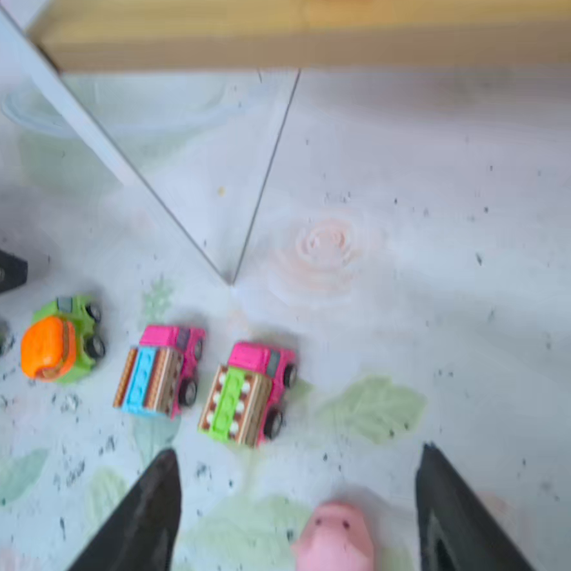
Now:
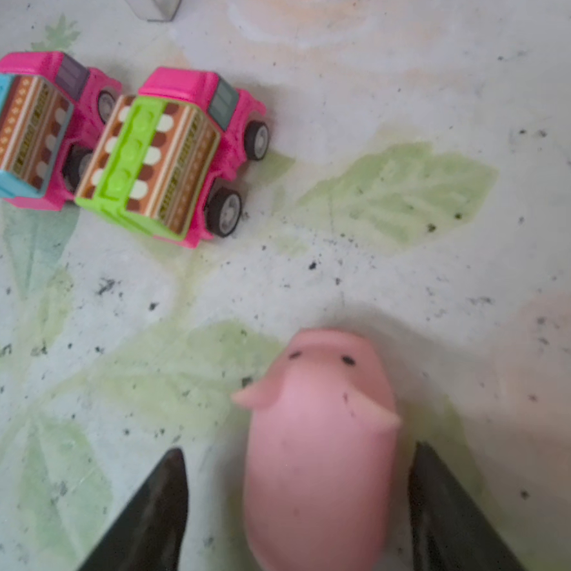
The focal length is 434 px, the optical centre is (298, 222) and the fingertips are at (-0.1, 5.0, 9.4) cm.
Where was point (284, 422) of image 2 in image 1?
[314, 564]
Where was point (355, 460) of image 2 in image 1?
out of view
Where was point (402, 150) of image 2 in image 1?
[374, 381]
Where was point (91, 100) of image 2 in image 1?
[191, 348]
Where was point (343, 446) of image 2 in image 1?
out of view
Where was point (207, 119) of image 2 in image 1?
[266, 378]
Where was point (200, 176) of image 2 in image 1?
[262, 409]
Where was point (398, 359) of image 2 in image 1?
[375, 520]
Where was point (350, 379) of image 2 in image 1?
[347, 537]
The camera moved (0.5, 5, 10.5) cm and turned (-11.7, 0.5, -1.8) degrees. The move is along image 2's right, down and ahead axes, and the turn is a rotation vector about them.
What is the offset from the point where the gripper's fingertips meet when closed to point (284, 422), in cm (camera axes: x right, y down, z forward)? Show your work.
Match in image 1: (314, 564)
Lens distortion: small, but non-square pixels can throw off triangulation
Depth ≈ 8.3 cm
Right of the camera ≈ -0.3 cm
Down from the camera ≈ 3.6 cm
From the fingertips = (right, down, depth) − fingertips = (-0.3, 3.6, 8.3) − (-0.1, 5.0, 9.4) = (-0.2, -1.4, -1.1) cm
Would the fingertips close on that exact spot? no
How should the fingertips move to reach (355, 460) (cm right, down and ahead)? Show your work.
Match in image 1: out of view, so can't triangulate
Depth ≈ 8.0 cm
Right of the camera ≈ 1.1 cm
Down from the camera ≈ 4.1 cm
From the fingertips = (right, down, depth) − fingertips = (1.1, 4.1, 8.0) − (-0.1, 5.0, 9.4) = (1.2, -0.9, -1.4) cm
Would the fingertips close on that exact spot? maybe
